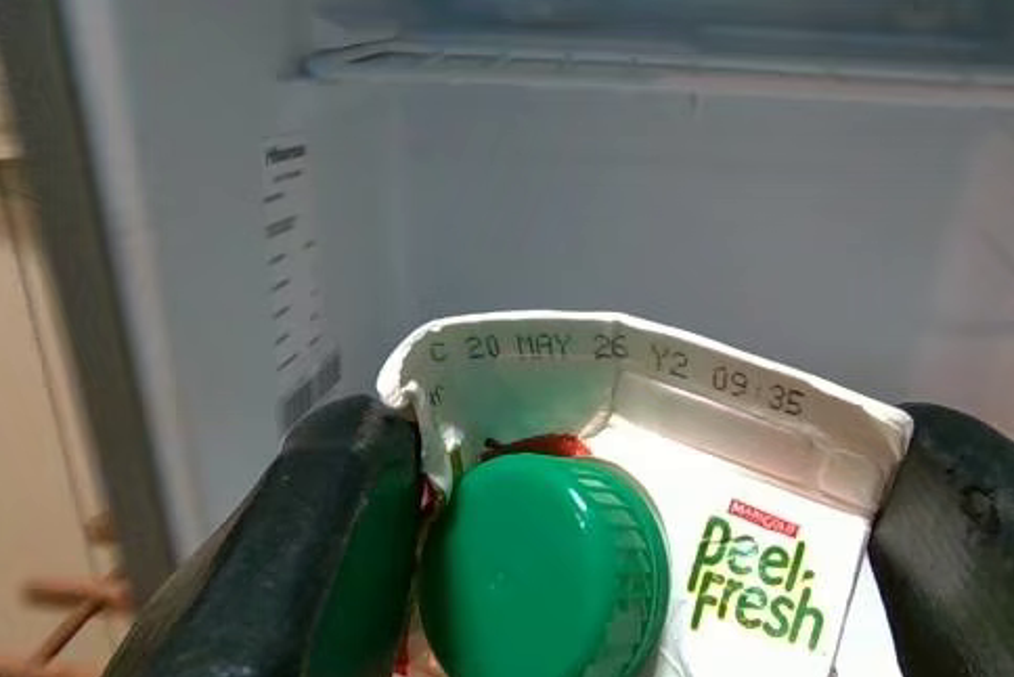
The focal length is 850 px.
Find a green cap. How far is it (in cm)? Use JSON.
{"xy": [543, 569], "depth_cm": 8.4}
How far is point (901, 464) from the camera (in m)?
0.088
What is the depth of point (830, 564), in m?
0.091
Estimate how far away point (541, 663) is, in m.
0.083
